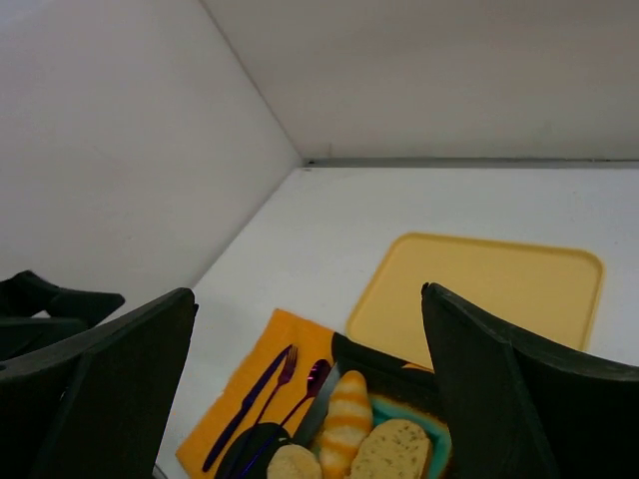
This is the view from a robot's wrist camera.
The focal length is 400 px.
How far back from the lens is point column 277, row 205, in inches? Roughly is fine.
Roughly 38 inches from the viewpoint.
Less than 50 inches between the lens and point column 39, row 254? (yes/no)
Yes.
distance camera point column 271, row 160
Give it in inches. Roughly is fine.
Roughly 40 inches from the viewpoint.
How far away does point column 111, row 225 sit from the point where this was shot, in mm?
Looks like 772 millimeters.
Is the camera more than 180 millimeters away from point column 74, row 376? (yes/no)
No.
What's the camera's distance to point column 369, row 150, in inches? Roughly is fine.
I'd estimate 36 inches.
